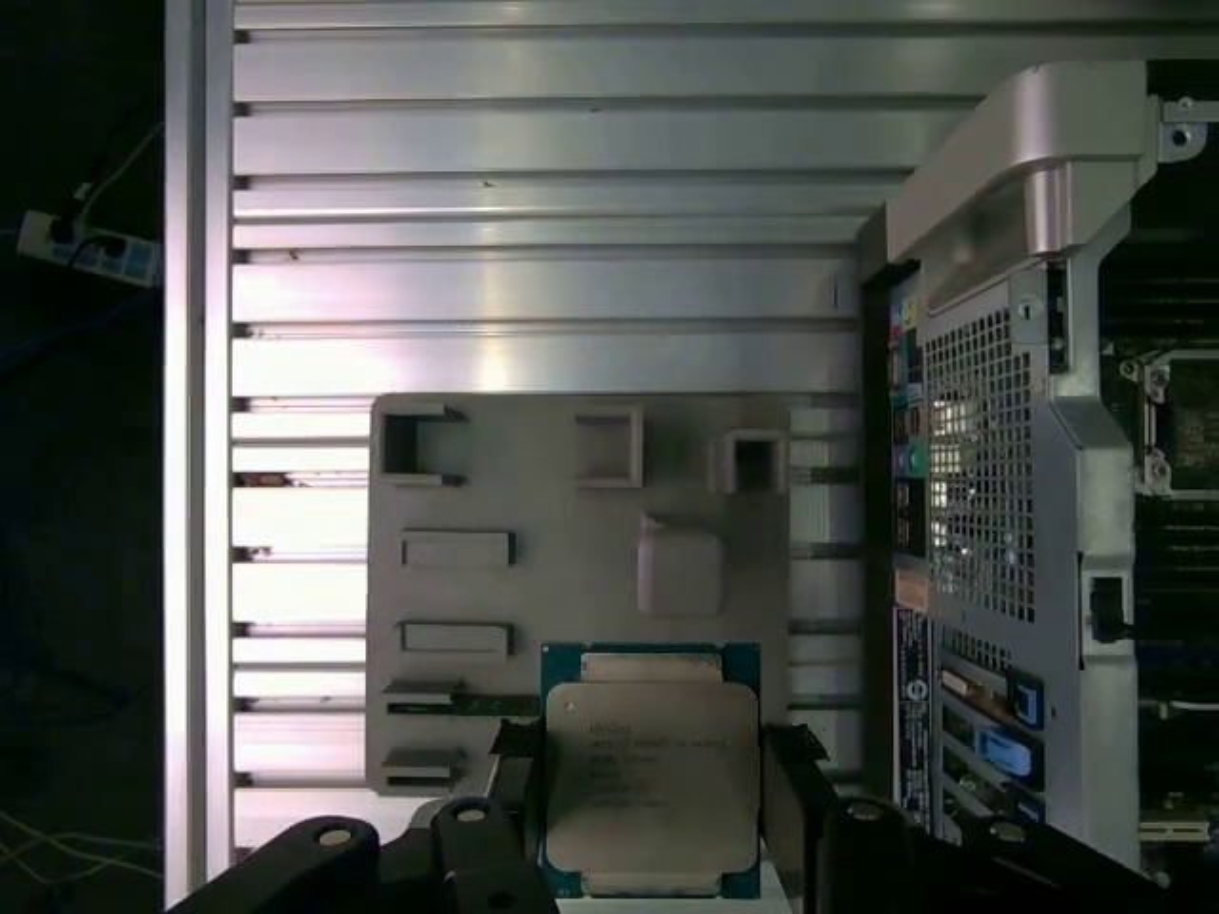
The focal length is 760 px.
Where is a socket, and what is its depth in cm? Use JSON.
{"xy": [138, 267], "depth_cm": 119.3}
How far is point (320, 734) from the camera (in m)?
0.396
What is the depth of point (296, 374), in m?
0.397
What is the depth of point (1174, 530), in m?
0.374
